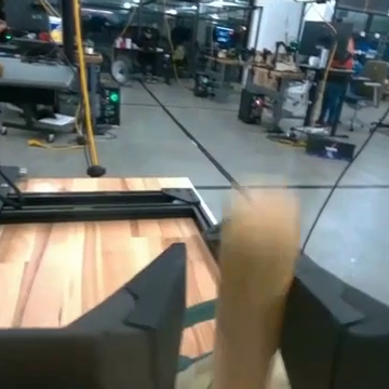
Depth estimate for the tan wooden handle at <256, 275>, please. Report lengths in metres. Digits only.
0.081
How far apart sideways are the gripper tips and the tan wooden handle at <256, 275>, and in what direction, in metres? Digits only. Count right as positive.
0.004
